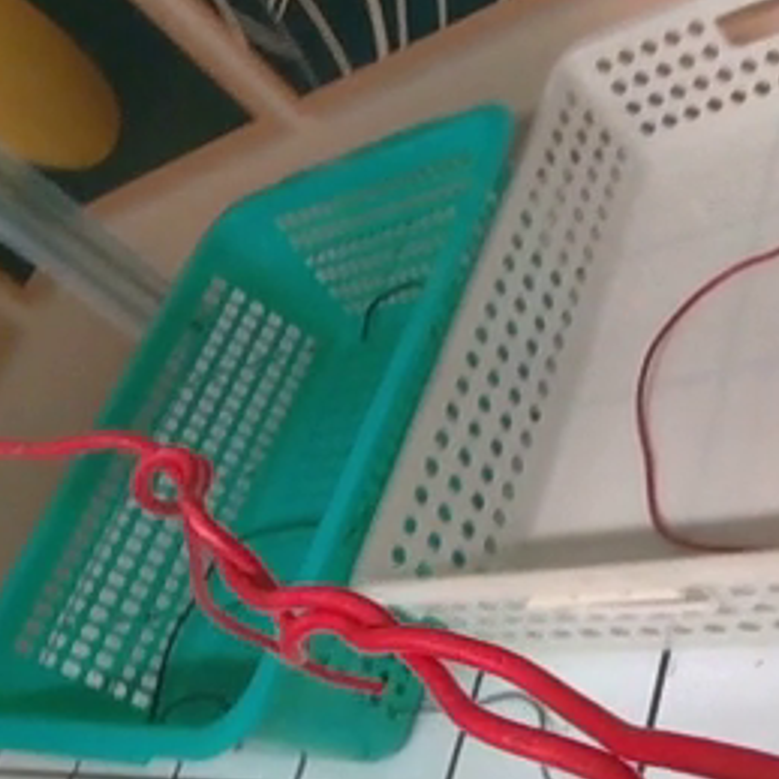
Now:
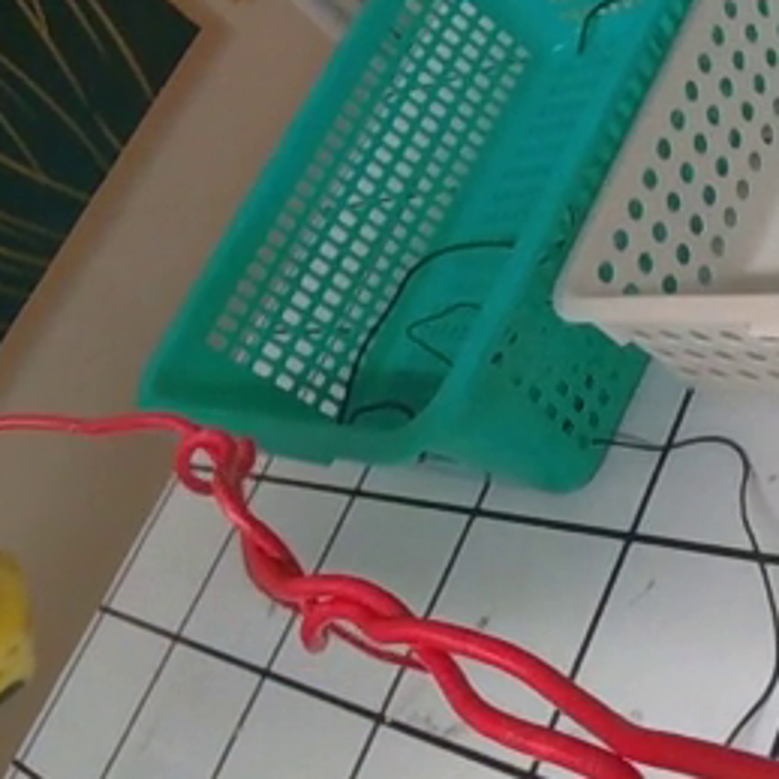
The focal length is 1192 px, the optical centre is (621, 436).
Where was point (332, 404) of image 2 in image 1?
[144, 696]
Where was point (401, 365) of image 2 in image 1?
[211, 652]
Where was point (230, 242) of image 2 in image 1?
[33, 547]
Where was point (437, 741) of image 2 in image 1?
out of view
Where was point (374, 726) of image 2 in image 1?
out of view
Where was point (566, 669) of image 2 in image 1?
out of view
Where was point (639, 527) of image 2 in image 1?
out of view
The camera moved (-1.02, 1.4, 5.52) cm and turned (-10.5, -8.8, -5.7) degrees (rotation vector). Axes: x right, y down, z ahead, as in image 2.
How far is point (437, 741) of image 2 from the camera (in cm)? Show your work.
Match in image 1: out of view, so can't triangulate
Estimated depth: about 48.4 cm
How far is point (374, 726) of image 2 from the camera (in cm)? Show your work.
Match in image 1: out of view, so can't triangulate
Estimated depth: about 51.2 cm
